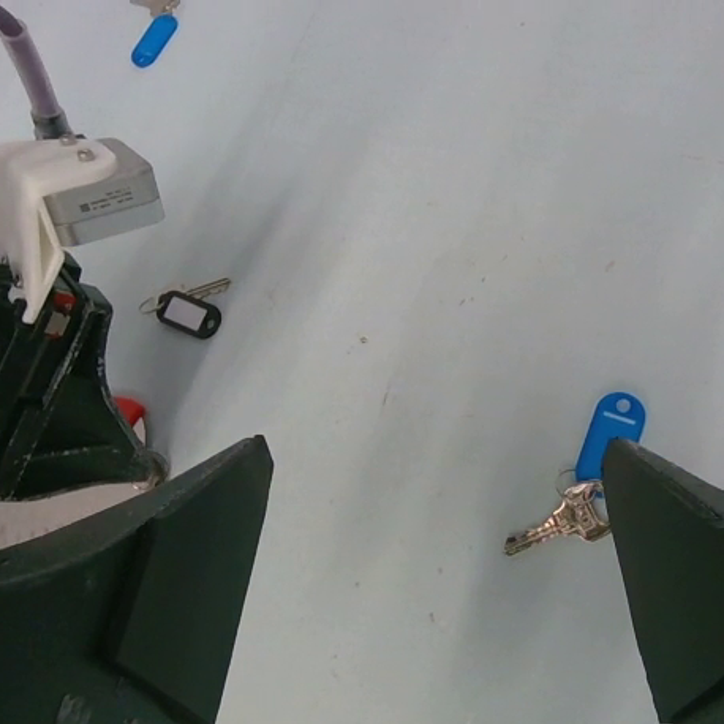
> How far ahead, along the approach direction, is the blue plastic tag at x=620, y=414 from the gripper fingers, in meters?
About 0.080 m, forward only.
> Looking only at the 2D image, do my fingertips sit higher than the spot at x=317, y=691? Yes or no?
Yes.
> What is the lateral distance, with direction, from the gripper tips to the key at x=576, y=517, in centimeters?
Probably 6.0 cm to the right.
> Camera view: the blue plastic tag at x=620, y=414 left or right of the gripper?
Right, I think.
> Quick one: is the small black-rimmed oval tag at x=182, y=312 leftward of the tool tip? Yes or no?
yes
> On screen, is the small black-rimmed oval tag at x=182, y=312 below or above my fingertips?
In the image, the small black-rimmed oval tag at x=182, y=312 is above the fingertips.
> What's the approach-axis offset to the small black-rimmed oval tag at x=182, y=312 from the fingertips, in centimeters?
Something like 18.6 cm.
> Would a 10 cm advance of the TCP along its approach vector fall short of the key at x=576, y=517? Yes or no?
no
